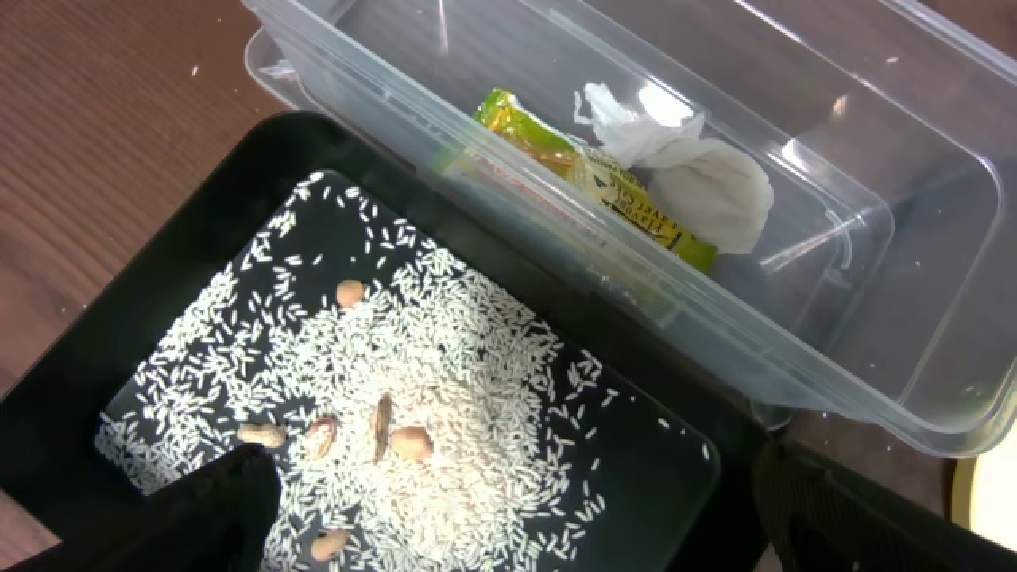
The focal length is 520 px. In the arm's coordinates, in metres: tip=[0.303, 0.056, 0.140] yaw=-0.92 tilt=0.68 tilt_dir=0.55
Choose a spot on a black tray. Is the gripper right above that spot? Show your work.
Black tray: pixel (61, 482)
Going straight down, the gripper lands at: (485, 431)
Error right in the image ≈ -0.178 m
Error up in the image ≈ -0.021 m
Image right, in the arm's axes = (cos(yaw), sin(yaw)) = (cos(-0.92), sin(-0.92)) = (0.606, -0.796)
Image up, in the arm's axes = (-sin(yaw), cos(yaw)) = (0.796, 0.606)
Move = error right × image right + error up × image up = -0.178 × (0.606, -0.796) + (-0.021) × (0.796, 0.606) = (-0.125, 0.129) m
Goal = tip + move = (0.303, 0.056) + (-0.125, 0.129) = (0.178, 0.185) m
Distance to move = √((-0.125)² + 0.129²) = 0.180 m
Lined up (within 0.02 m)? 0.180 ≥ 0.02, so no
